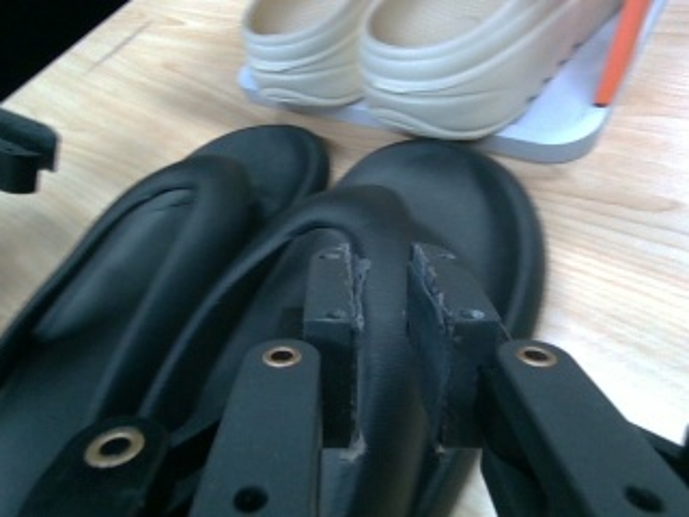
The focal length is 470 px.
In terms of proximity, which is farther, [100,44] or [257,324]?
[100,44]

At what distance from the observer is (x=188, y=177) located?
0.680 ft

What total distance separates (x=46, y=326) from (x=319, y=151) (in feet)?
0.52

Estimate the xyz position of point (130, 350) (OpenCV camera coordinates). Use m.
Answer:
(-0.081, 0.035, 0.177)

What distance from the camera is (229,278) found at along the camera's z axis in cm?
18.8

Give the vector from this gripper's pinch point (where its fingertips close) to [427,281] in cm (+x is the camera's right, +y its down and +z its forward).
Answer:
(0.8, -0.2, -2.0)

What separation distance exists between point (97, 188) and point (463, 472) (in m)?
0.30

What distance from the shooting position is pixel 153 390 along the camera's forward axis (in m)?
0.18

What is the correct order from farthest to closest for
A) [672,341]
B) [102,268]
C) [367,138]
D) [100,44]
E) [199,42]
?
1. [100,44]
2. [199,42]
3. [367,138]
4. [102,268]
5. [672,341]

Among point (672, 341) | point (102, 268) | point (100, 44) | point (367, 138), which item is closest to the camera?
point (672, 341)

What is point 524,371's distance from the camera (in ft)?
0.22

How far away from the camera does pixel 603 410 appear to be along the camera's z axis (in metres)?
0.06

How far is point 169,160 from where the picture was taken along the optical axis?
323 mm

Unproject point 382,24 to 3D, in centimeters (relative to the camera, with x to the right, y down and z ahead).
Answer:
(1.9, -11.6, 23.2)

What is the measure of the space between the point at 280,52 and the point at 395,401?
203 mm

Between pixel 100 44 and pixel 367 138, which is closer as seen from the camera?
pixel 367 138

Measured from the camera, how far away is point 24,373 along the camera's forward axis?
20.4cm

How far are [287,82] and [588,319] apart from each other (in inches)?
7.62

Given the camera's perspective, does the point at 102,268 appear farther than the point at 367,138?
No

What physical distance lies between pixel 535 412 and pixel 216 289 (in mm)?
149

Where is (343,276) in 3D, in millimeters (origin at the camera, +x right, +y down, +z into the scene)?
(0, 4, 92)

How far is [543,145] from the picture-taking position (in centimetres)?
22.3

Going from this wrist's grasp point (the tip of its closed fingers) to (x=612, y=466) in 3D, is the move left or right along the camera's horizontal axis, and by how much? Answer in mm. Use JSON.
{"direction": "right", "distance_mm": 21}

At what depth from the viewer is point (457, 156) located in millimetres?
219

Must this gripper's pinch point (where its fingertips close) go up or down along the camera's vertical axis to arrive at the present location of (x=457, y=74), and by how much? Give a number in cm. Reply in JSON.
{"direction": "up", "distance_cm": 8.7}

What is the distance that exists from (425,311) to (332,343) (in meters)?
0.02

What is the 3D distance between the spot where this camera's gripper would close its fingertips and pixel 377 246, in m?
0.04
